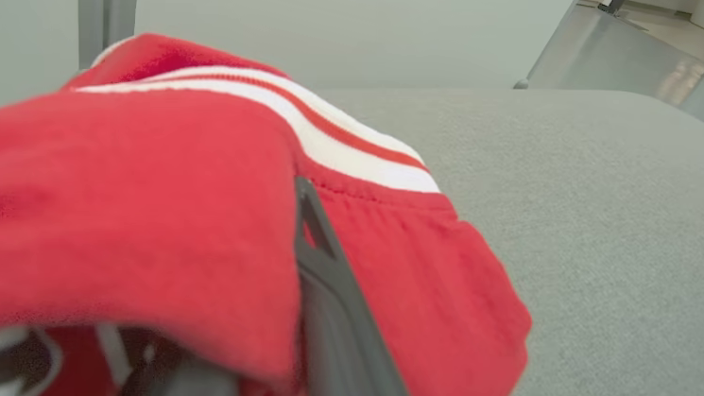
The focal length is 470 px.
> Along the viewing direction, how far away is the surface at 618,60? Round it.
It's 295 cm away.
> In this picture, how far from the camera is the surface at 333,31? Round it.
That's 82 cm.
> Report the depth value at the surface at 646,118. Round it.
80 cm, roughly.
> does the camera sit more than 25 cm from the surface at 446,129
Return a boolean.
true
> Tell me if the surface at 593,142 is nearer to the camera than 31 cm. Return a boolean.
false
